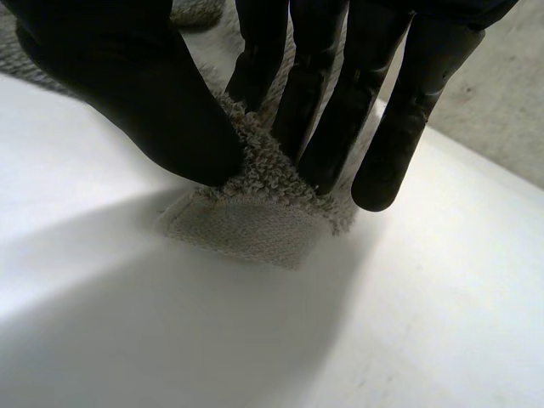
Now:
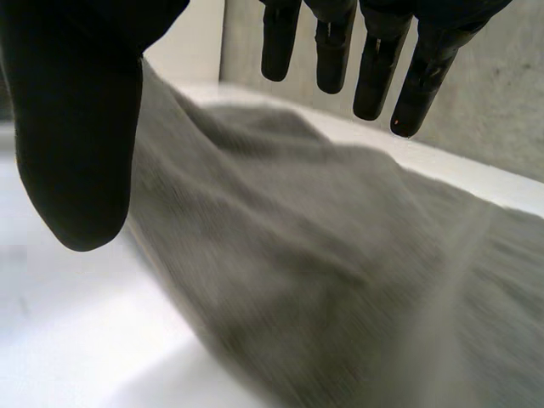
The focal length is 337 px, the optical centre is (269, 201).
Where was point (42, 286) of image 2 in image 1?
out of view
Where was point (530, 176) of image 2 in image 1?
[439, 130]
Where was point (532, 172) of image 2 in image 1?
[441, 127]
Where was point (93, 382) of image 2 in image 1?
out of view
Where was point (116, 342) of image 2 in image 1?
out of view
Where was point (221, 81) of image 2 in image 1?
out of view
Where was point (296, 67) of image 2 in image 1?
out of view
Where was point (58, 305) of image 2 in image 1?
out of view
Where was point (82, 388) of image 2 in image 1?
out of view
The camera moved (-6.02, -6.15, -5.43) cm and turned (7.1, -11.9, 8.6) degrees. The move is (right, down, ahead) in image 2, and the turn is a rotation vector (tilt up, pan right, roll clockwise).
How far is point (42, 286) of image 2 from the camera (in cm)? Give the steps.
Same point in image 1: out of view, so can't triangulate
Depth by eye ~ 23.1 cm
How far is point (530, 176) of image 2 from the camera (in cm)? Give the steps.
Same point in image 1: (439, 130)
Lens distortion: small
Without the rotation = (439, 130) rotated by (-7.1, 11.9, -8.6) degrees = (521, 133)
Shift in y = 133 - 176 = -43 px
Pixels from centre = 133 - 201 = -68 px
Depth = (focal length * move down - pixels from centre * move ahead) / shift = (337 * (-6.15) - (-68) * (-5.43)) / (-43) = (-2072.55 - 369.24) / (-43) = -2441.79 / (-43) = 56.8 cm
